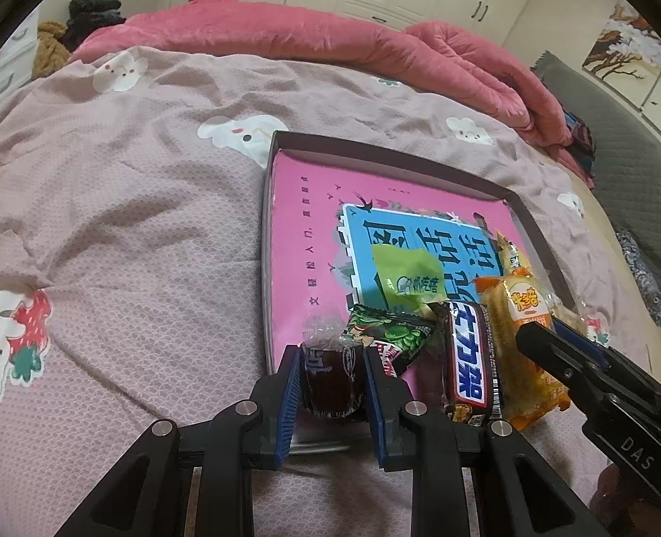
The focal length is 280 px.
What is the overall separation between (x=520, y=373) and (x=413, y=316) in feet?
0.243

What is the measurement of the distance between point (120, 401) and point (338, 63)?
2.246ft

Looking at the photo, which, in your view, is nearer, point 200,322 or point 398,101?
point 200,322

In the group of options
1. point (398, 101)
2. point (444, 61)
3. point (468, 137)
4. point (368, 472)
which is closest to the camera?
point (368, 472)

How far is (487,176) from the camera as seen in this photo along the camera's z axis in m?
0.330

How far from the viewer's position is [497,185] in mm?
290

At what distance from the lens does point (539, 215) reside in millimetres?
317

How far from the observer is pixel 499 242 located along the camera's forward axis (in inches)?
9.90

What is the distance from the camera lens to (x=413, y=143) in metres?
0.314

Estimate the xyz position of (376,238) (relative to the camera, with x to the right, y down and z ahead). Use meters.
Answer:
(0.036, -0.023, 0.216)

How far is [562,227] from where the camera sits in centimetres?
33.2

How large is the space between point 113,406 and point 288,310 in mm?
114

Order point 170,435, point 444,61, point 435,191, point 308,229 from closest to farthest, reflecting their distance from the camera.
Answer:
point 170,435 < point 308,229 < point 435,191 < point 444,61

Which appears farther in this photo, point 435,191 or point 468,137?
point 468,137

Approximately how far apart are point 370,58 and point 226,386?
2.275ft

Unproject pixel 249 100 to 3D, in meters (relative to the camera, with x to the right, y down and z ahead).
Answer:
(-0.088, -0.184, 0.261)

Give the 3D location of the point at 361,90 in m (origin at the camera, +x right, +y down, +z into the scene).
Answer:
(0.045, -0.266, 0.358)

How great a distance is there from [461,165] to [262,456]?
0.370 metres

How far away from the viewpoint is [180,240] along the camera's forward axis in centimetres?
16.4

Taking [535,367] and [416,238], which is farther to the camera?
[416,238]

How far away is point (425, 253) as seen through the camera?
0.182 meters

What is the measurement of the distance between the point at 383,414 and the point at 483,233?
0.843 ft

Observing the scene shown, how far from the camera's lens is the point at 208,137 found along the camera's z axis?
22.4cm
